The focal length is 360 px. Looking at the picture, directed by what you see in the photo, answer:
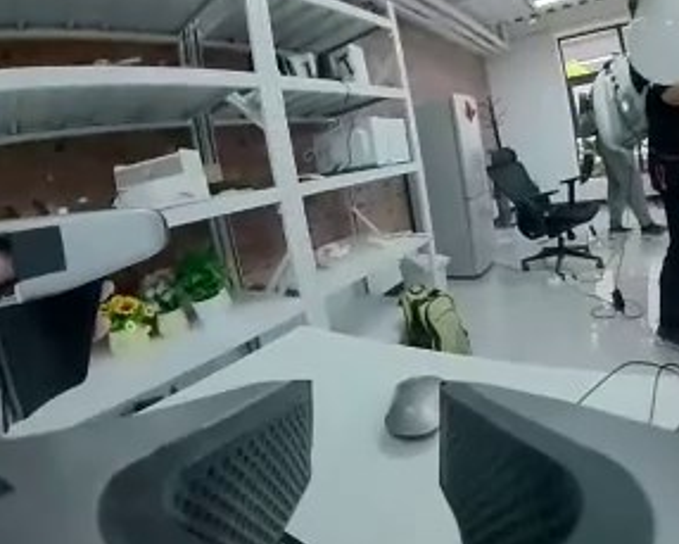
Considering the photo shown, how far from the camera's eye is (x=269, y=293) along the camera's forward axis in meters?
1.525

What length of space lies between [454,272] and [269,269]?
1566 mm

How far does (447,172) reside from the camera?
2591mm

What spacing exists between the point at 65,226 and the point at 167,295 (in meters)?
1.130

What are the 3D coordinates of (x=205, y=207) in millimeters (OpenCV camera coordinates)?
(-410, -185, 1055)

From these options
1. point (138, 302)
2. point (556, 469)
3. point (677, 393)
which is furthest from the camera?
point (138, 302)

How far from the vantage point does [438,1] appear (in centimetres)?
254.8

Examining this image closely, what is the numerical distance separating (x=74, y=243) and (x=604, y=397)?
1.480 feet

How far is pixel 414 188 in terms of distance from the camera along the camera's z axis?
2763 millimetres

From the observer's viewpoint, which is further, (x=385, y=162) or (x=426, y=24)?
(x=426, y=24)

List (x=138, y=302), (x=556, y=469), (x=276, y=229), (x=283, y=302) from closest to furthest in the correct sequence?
(x=556, y=469) → (x=138, y=302) → (x=283, y=302) → (x=276, y=229)

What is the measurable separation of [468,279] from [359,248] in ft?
4.302

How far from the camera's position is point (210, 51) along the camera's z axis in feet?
5.126

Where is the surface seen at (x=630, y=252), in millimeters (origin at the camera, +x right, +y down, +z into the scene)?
(2341, -67, 2388)

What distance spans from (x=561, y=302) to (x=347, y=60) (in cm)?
190.8

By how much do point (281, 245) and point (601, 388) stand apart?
6.052 feet

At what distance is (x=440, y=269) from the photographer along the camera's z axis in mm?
2148

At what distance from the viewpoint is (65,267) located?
130 mm

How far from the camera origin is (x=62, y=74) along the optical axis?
725mm

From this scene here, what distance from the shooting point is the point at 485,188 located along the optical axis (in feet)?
9.224

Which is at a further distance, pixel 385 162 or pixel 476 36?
pixel 476 36

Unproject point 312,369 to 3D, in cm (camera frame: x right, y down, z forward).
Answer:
(-4.1, 14.6, 54.3)

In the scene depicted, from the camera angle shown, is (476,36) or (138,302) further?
(476,36)
